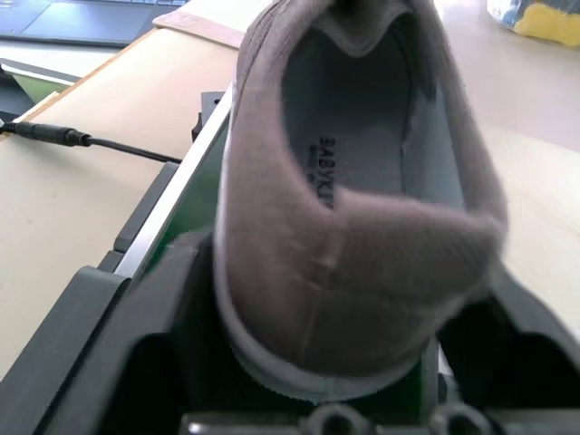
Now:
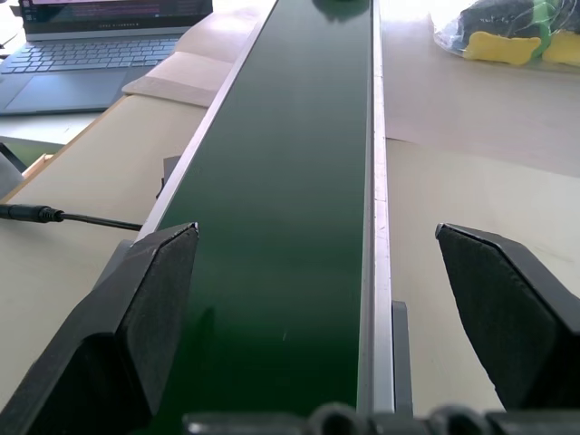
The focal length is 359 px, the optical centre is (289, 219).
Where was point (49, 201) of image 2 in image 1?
[73, 125]
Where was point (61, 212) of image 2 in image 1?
[88, 136]
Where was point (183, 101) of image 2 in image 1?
[218, 40]
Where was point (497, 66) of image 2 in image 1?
[549, 45]
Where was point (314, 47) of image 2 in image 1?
out of view
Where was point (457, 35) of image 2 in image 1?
[512, 5]
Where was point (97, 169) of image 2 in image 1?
[125, 98]
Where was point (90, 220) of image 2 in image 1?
[118, 148]
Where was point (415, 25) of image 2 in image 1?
out of view
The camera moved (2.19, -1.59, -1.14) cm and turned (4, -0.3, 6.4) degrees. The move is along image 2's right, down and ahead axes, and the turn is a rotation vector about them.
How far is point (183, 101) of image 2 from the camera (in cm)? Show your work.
Same point in image 1: (218, 40)
Lens distortion: small
Corrected for the turn = (218, 40) rotated by (-4, 0.3, -6.4) degrees = (205, 79)
Shift in x = 205 - 183 = 22 px
Pixels from centre = 205 - 289 = -84 px
Depth = (focal length · move right - pixels from centre · move ahead) / shift = (359 · 2.19 - (-84) · (-1.14)) / 22 = (786.21 - 95.76) / 22 = 690.45 / 22 = 31.4 cm
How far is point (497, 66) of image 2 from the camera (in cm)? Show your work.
Same point in image 1: (549, 45)
Lens distortion: small
Corrected for the turn = (549, 45) rotated by (-4, 0.3, -6.4) degrees = (524, 48)
Shift in x = 524 - 497 = 27 px
Pixels from centre = 524 - 289 = 235 px
Depth = (focal length · move right - pixels from centre · move ahead) / shift = (359 · 2.19 - 235 · (-1.14)) / 27 = (786.21 - (-267.9)) / 27 = 1054.11 / 27 = 39.0 cm
